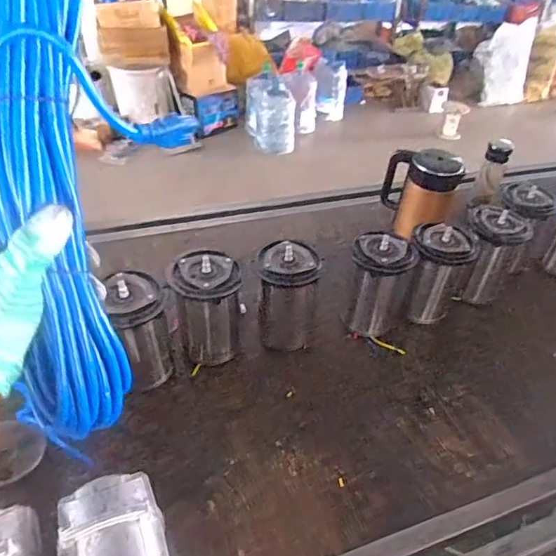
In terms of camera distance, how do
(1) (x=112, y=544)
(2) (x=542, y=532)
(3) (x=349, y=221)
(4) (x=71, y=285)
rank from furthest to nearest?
(3) (x=349, y=221)
(2) (x=542, y=532)
(1) (x=112, y=544)
(4) (x=71, y=285)

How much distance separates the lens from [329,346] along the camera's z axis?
1058mm

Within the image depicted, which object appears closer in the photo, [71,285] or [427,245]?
[71,285]

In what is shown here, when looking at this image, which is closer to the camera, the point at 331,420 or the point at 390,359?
the point at 331,420

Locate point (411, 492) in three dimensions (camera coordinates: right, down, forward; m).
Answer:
(0.239, 0.382, 0.810)

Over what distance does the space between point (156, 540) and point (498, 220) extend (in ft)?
3.18

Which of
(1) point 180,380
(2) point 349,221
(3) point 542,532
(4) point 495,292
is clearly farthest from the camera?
(2) point 349,221

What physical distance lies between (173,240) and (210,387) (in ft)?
1.50

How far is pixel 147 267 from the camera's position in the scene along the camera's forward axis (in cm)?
125.5

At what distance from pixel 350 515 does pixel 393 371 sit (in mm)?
329

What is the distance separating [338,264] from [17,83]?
3.961ft

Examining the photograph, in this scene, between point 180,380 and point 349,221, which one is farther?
point 349,221

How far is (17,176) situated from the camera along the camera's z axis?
33.4 centimetres

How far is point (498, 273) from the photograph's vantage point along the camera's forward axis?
1.19m

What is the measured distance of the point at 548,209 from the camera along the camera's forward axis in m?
1.20

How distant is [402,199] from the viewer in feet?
4.45

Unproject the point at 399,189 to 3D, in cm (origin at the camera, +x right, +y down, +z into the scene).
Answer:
(34.3, -23.9, 135.2)

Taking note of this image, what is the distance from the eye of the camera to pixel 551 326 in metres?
1.30

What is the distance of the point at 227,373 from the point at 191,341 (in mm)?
107

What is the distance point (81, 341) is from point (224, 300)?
575 mm

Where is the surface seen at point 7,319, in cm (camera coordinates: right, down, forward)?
(-17.4, 2.9, 32.2)

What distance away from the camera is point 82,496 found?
0.64m

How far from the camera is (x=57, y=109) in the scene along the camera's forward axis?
1.133 ft
